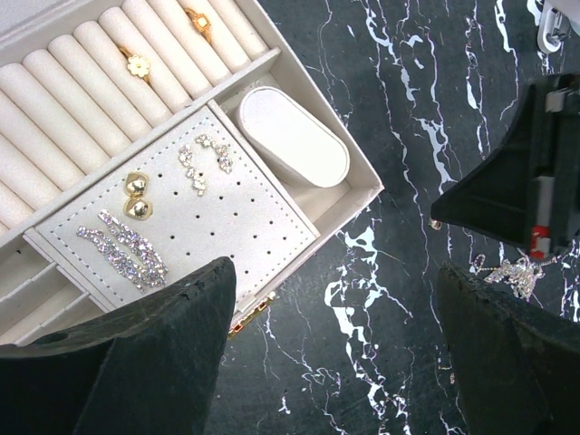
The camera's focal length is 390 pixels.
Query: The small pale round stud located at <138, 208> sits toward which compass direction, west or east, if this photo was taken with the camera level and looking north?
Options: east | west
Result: west
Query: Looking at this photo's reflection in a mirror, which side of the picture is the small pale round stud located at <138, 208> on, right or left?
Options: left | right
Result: right
